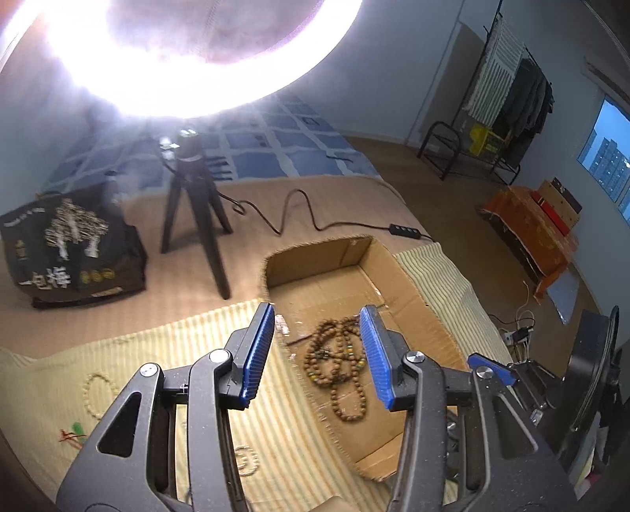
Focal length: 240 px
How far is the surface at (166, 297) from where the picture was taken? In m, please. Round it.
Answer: 0.26 m
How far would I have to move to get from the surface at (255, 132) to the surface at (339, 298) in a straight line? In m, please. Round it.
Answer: 0.59 m
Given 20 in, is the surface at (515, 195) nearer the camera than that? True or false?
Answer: false
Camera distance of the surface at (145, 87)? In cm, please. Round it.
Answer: 12 cm
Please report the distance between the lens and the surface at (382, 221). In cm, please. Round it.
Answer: 47 cm
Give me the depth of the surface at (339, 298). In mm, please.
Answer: 313 mm
